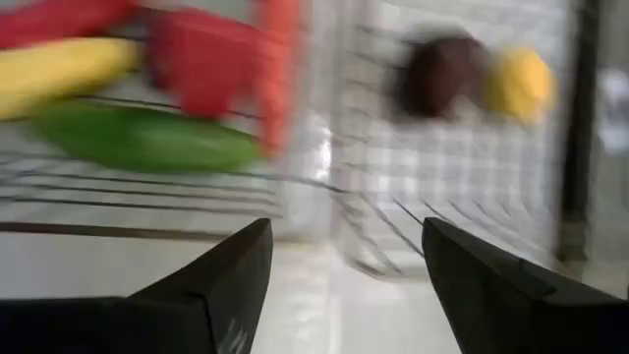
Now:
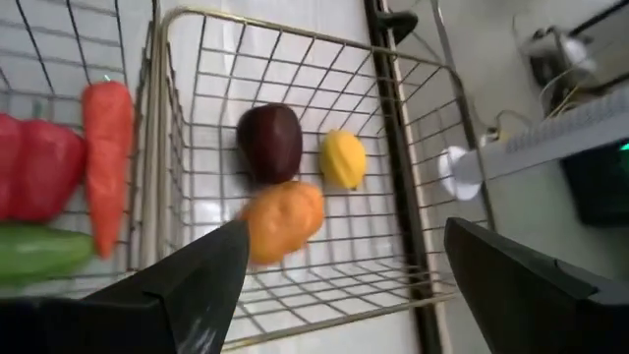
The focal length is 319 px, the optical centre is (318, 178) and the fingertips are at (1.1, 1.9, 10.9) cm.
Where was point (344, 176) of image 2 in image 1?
[518, 110]
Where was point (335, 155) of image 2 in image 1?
[512, 87]
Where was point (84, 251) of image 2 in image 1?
[247, 153]
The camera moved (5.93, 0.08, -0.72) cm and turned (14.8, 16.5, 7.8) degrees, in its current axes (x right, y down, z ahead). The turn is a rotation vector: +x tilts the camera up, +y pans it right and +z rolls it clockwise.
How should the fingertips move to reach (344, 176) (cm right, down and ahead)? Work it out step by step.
In image 1: (518, 110)
Lens distortion: small
With the camera's turn undone = (518, 110) rotated by (-14.8, -16.5, -7.8) degrees = (400, 180)
Shift in x = 400 - 344 = 56 px
Pixels from centre = 400 - 318 = 82 px
Depth = (focal length * move right - pixels from centre * move ahead) / shift = (319 * 5.93 - 82 * (-0.72)) / 56 = (1891.67 - (-59.04)) / 56 = 1950.71 / 56 = 34.8 cm
Right of the camera = (x - centre x) * depth / focal length = (344 - 318) * 34.8 / 319 = 2.8 cm
Down from the camera = (y - centre y) * depth / focal length = (176 - 178) * 34.8 / 319 = -0.2 cm
Offset = (right, down, depth) - fingertips = (2.8, -0.2, 34.8) - (1.1, 1.9, 10.9) = (1.7, -2.1, 23.9) cm
Would the fingertips close on that exact spot? no
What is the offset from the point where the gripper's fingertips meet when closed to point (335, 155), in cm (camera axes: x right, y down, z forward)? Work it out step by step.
In image 1: (512, 87)
Lens distortion: small
With the camera's turn undone = (512, 87) rotated by (-14.8, -16.5, -7.8) degrees = (391, 161)
Shift in x = 391 - 335 = 56 px
Pixels from centre = 391 - 318 = 73 px
Depth = (focal length * move right - pixels from centre * move ahead) / shift = (319 * 5.93 - 73 * (-0.72)) / 56 = (1891.67 - (-52.56)) / 56 = 1944.23 / 56 = 34.7 cm
Right of the camera = (x - centre x) * depth / focal length = (335 - 318) * 34.7 / 319 = 1.8 cm
Down from the camera = (y - centre y) * depth / focal length = (155 - 178) * 34.7 / 319 = -2.5 cm
Offset = (right, down, depth) - fingertips = (1.8, -2.5, 34.7) - (1.1, 1.9, 10.9) = (0.7, -4.4, 23.8) cm
Would the fingertips close on that exact spot? no
